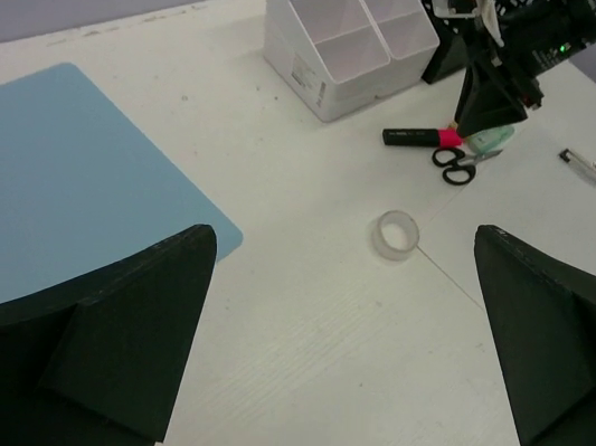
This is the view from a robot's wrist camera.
From where the picture was taken, the pink highlighter at (394, 136) is about 54.7 cm away.
The left/right gap between the gripper fingers and the pink highlighter at (394, 136) measures 4.7 cm right.
